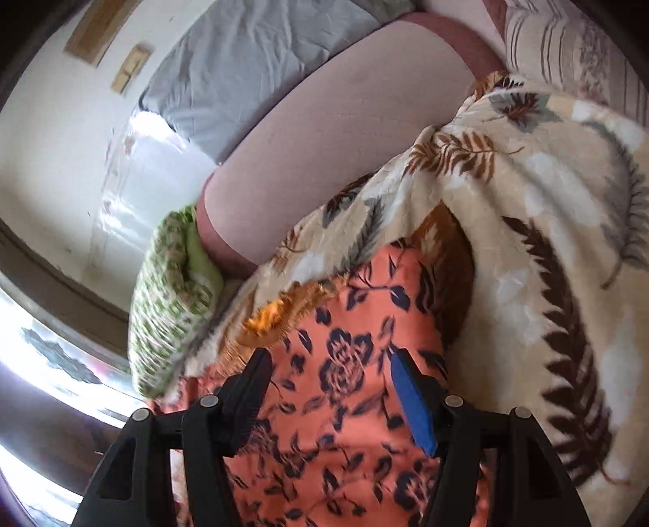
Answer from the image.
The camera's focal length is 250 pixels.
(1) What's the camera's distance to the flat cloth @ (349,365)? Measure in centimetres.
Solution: About 21.2cm
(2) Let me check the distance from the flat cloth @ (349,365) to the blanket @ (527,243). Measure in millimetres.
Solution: About 190mm
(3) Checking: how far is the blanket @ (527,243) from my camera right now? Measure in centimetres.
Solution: About 15.8cm
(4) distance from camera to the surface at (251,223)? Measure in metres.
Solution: About 0.485m
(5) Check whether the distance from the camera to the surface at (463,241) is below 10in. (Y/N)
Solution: Y
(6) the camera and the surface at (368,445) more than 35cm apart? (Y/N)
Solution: N
